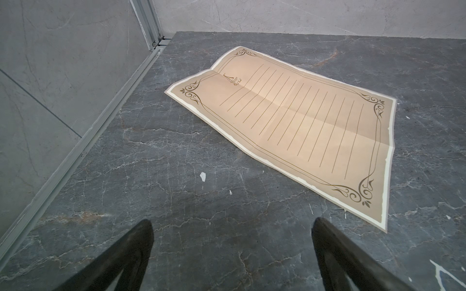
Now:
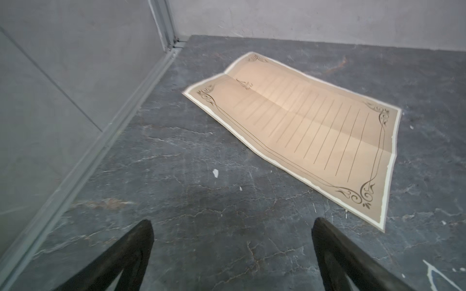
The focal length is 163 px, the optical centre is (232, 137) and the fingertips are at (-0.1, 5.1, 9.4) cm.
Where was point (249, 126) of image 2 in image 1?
[238, 124]
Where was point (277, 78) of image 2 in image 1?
[267, 72]
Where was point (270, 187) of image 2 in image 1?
[262, 189]
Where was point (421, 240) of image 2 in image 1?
[426, 238]
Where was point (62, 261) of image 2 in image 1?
[27, 288]
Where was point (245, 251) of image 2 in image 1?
[236, 262]
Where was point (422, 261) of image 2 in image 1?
[429, 261]
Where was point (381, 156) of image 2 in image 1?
[378, 149]
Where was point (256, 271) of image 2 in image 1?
[250, 286]
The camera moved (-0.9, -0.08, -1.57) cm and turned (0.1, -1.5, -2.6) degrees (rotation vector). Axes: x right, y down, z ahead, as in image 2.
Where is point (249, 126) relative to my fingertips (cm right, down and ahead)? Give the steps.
Match in image 1: (238, 124)
Lens distortion: small
Corrected for the turn = (238, 124) rotated by (-0.1, 1.5, 2.6) degrees = (243, 125)
Parallax in x = 243 - 249 = -6 px, too small to triangulate
Depth by eye ≈ 21.5 cm
Right of the camera = (x - centre x) * depth / focal length = (249 - 232) * 21.5 / 163 = 2.2 cm
Down from the camera = (y - centre y) * depth / focal length = (126 - 137) * 21.5 / 163 = -1.5 cm
Offset = (right, down, depth) - fingertips = (2.2, -1.5, 21.5) - (-0.1, 5.1, 9.4) = (2.3, -6.6, 12.1) cm
Between the fingers? no
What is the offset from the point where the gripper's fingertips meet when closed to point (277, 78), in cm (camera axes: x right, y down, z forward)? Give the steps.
Match in image 1: (267, 72)
Lens distortion: small
Corrected for the turn = (267, 72) rotated by (-0.1, 1.5, 2.6) degrees = (274, 74)
Parallax in y = 74 - 78 = -4 px, too small to triangulate
Depth by eye ≈ 27.9 cm
Right of the camera ≈ 7.7 cm
Down from the camera ≈ -9.5 cm
Offset = (right, down, depth) - fingertips = (7.7, -9.5, 27.9) - (-0.1, 5.1, 9.4) = (7.8, -14.6, 18.5) cm
Between the fingers? no
